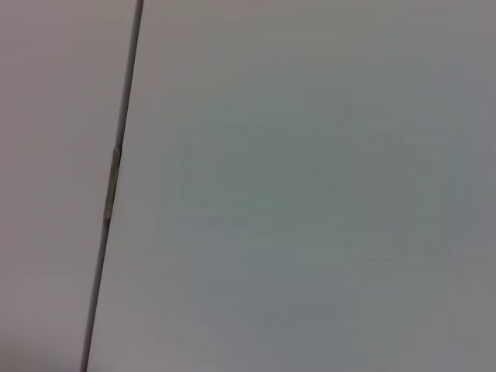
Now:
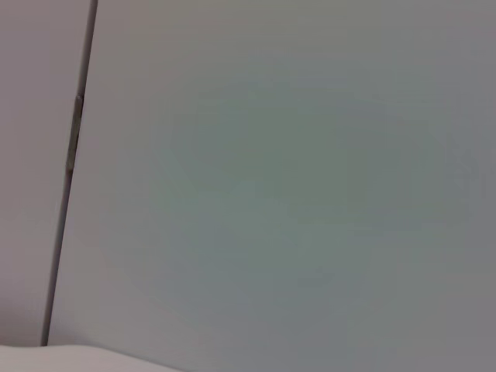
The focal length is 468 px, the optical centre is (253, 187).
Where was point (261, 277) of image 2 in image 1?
[299, 324]
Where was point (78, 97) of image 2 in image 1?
[116, 149]
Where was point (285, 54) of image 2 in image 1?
[320, 104]
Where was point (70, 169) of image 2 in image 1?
[107, 219]
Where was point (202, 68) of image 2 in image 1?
[237, 119]
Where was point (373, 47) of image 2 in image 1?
[408, 96]
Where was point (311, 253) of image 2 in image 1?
[349, 299]
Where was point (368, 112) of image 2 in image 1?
[405, 159]
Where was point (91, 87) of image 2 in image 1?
[128, 139]
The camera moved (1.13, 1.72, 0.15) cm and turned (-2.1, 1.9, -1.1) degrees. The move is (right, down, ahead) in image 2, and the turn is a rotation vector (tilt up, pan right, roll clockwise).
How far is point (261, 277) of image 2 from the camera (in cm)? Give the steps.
Match in image 1: (299, 324)
Lens distortion: small
Corrected for the turn = (299, 324) rotated by (2.1, -1.9, 1.1) degrees = (281, 306)
Parallax in y = 306 − 277 = 29 px
Pixels from centre = 306 − 187 = 119 px
Depth = (focal length × move down − pixels from centre × move ahead) ÷ parallax = (468 × 1.72 − 119 × 0.15) ÷ 29 = (804.96 − 17.85) ÷ 29 = 787.11 ÷ 29 = 27.1 cm
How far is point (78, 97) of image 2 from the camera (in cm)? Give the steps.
Match in image 1: (116, 149)
Lens distortion: small
Corrected for the turn = (116, 149) rotated by (2.1, -1.9, 1.1) degrees = (99, 128)
Parallax in y = 128 − 97 = 31 px
Pixels from centre = 128 − 187 = -59 px
Depth = (focal length × move down − pixels from centre × move ahead) ÷ parallax = (468 × 1.72 − (-59) × 0.15) ÷ 31 = (804.96 − (-8.85)) ÷ 31 = 813.81 ÷ 31 = 26.3 cm
